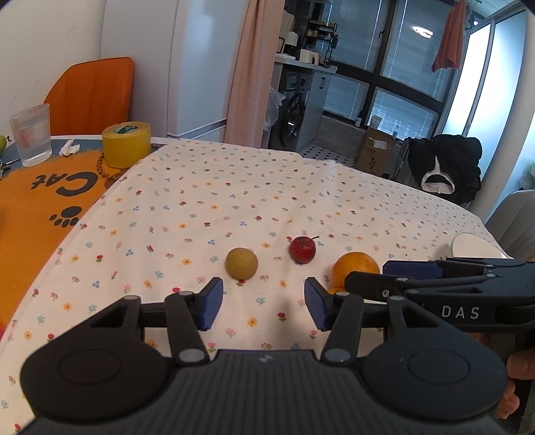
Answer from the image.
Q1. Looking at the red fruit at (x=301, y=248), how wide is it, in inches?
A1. 1.0 in

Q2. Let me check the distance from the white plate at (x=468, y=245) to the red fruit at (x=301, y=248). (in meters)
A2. 0.260 m

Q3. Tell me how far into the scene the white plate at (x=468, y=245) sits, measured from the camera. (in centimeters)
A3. 26.6 cm

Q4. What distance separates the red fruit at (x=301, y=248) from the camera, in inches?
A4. 9.0 in

